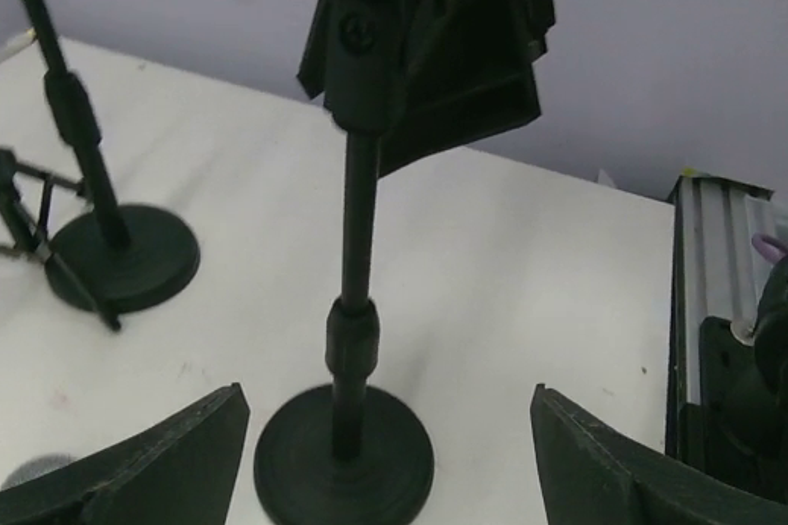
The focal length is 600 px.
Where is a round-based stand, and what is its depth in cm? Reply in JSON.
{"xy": [333, 504], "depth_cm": 33.9}
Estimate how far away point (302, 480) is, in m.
0.347
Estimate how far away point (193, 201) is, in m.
0.511
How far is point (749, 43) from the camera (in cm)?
51.1
